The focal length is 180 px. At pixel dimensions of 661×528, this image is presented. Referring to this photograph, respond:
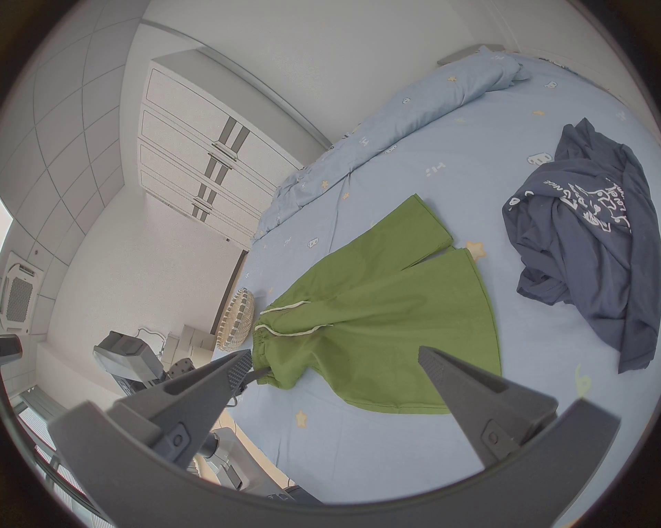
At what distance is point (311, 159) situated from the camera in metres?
1.290

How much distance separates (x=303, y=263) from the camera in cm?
56.7

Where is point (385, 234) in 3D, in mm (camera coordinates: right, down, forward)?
(111, -61, 347)

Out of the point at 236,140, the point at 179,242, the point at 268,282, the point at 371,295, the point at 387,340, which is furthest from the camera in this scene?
the point at 179,242

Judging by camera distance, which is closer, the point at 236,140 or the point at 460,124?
the point at 460,124

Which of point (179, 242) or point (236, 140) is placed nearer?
point (236, 140)

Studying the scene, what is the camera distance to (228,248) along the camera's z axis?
3390mm

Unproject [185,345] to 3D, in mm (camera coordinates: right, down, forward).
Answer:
(-2138, 1200, 2042)

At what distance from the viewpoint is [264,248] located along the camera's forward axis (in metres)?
1.000

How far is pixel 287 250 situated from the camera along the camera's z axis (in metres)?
0.712

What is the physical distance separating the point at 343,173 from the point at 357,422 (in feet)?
2.474

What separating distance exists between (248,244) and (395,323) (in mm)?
2339

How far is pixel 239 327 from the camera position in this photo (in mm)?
540

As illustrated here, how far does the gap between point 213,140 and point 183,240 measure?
2550 millimetres

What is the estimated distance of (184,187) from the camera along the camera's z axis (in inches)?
56.91

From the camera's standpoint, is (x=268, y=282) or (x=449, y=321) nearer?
(x=449, y=321)

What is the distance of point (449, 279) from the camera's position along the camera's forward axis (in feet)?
0.705

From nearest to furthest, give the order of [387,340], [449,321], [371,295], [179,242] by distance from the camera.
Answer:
[449,321] < [387,340] < [371,295] < [179,242]

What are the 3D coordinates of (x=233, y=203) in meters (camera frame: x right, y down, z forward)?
(-0.973, -0.617, 1.614)

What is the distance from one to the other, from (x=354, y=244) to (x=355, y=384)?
0.279m

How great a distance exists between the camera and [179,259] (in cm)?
262.3

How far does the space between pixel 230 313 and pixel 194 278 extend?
283.3 cm

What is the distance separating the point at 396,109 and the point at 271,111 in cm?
112.8
